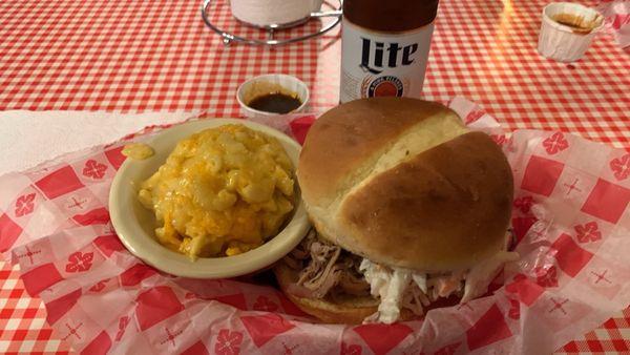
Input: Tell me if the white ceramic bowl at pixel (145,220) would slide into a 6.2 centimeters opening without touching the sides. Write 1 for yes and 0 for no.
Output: 0
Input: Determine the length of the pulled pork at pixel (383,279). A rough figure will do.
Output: approximately 11 centimeters
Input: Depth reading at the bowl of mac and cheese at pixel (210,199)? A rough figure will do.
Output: approximately 42 centimeters
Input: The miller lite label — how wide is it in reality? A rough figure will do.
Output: approximately 6 centimeters
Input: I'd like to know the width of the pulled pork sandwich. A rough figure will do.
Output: approximately 13 centimeters
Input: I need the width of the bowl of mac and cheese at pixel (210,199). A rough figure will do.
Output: approximately 11 centimeters
